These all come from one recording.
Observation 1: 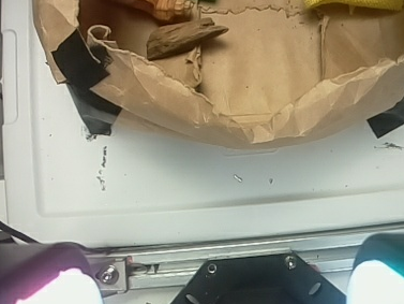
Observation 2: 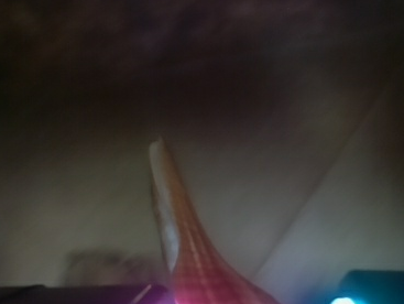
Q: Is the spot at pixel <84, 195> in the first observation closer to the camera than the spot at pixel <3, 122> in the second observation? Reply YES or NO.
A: NO
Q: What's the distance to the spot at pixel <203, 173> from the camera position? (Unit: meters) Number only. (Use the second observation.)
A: 0.088
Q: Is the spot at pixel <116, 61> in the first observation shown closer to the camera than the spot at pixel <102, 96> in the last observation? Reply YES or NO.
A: NO
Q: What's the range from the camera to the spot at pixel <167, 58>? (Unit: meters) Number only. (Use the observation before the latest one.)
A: 0.296
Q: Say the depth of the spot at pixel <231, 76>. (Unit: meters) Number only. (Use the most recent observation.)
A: 0.096
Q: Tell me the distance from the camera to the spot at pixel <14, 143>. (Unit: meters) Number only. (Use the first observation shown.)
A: 0.303
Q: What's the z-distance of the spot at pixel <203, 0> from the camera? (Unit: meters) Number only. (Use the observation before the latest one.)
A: 0.303
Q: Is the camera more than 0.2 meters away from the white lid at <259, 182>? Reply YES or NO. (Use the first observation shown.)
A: YES
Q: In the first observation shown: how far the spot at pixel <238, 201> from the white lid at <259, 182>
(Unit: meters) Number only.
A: 0.024
